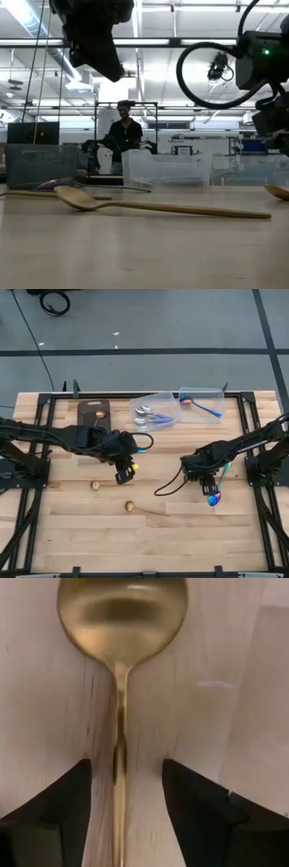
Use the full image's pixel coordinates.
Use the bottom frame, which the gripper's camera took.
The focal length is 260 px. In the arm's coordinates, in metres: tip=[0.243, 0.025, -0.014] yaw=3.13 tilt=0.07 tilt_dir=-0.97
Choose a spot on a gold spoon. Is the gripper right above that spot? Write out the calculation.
Gold spoon: at (120, 625)
Going straight down, the gripper lands at: (131, 767)
Gap right in the picture ≈ -0.005 m
Gap up in the picture ≈ 0.056 m
Picture right, in the arm's axes = (cos(yaw), sin(yaw)) = (cos(3.13), sin(3.13)) = (-1.000, 0.012)
Picture up, in the arm's axes = (-sin(yaw), cos(yaw)) = (-0.012, -1.000)
Move = gap right · picture right + gap up · picture up = -0.005 · (-1.000, 0.012) + 0.056 · (-0.012, -1.000) = (0.004, -0.056) m
New position = tip + move = (0.243, 0.025) + (0.004, -0.056) = (0.247, -0.031) m
Length of the move = √(0.004² + (-0.056)²) = 0.056 m
Lined up (within 0.02 m)? 0.056 ≥ 0.02, so no
